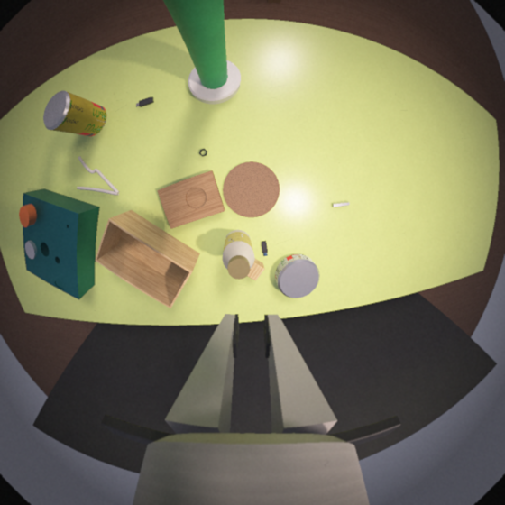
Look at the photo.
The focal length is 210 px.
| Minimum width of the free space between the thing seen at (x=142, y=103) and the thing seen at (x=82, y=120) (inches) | 3 inches |
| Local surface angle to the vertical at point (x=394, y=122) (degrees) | 90 degrees |
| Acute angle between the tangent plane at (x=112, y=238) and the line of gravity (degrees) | 0 degrees |
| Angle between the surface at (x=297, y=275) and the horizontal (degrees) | 0 degrees |
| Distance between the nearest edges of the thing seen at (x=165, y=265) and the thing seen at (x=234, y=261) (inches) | 2 inches |
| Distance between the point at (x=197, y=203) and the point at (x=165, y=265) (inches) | 6 inches |
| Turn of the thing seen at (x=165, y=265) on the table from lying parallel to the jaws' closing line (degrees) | 35 degrees |
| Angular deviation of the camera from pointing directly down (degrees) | 21 degrees |
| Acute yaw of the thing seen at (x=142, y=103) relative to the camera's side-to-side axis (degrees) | 7 degrees |
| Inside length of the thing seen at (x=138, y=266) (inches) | 6 inches |
